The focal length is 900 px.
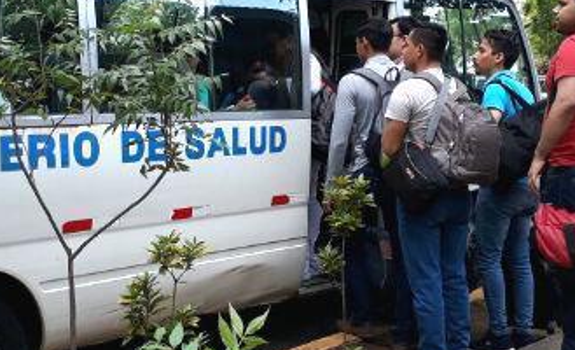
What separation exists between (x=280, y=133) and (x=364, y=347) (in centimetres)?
133

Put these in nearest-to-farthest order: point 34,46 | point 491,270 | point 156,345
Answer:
point 156,345 → point 34,46 → point 491,270

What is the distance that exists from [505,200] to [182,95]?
7.52 feet

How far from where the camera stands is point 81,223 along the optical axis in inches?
159

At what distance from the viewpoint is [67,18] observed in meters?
3.10

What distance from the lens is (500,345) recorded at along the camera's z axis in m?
5.13

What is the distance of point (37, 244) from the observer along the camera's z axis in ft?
12.8

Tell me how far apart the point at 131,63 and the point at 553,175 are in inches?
86.1

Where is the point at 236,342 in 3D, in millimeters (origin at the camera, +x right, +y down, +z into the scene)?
(-141, 461, 2518)

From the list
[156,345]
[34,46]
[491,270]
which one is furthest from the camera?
[491,270]

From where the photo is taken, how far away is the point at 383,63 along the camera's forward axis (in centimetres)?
516

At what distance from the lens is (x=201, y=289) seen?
186 inches

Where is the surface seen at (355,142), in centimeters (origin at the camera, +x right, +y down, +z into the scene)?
(38, -18, 506)

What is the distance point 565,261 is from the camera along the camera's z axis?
4.11m

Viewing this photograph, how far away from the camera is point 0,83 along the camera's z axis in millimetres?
2925

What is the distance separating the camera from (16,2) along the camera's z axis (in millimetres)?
3736

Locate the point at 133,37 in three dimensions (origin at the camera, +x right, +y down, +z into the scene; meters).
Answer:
(-0.52, -0.47, 3.04)

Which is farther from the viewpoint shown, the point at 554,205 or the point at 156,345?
the point at 554,205

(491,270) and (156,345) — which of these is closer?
(156,345)

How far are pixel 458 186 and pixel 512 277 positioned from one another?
110cm

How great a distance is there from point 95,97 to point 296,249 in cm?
237

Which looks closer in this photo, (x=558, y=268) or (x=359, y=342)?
(x=558, y=268)

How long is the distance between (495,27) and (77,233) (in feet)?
13.9
